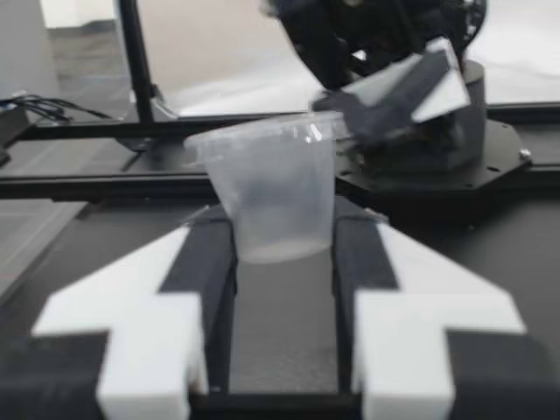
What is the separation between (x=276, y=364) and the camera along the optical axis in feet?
1.099

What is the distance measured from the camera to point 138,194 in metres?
0.570

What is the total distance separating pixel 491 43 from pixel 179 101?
48.3cm

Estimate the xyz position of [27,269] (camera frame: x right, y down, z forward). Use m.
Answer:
(-0.206, 0.043, 0.460)

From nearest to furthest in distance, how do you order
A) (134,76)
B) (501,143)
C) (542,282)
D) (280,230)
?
(280,230)
(542,282)
(501,143)
(134,76)

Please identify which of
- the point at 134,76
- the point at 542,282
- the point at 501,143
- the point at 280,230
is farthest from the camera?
the point at 134,76

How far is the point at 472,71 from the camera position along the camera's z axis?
497 mm

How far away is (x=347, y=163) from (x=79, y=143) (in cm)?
39.5

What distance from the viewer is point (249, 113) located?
739mm

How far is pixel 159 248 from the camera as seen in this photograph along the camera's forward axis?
3.46 inches

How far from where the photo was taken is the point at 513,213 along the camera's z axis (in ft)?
1.586

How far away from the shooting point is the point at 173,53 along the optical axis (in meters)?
0.759

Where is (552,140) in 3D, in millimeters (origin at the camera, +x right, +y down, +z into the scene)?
(306, -86, 618)

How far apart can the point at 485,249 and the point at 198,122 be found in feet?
1.369

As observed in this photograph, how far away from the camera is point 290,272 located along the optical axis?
0.427 meters

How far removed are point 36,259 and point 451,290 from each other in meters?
0.463

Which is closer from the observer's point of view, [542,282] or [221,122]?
[542,282]

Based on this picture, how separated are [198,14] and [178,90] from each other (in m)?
0.105

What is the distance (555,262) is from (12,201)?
21.83 inches

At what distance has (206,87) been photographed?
79.7 centimetres

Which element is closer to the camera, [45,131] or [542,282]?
[542,282]

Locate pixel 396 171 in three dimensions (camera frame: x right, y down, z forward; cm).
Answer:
(10.9, -4.3, 51.0)
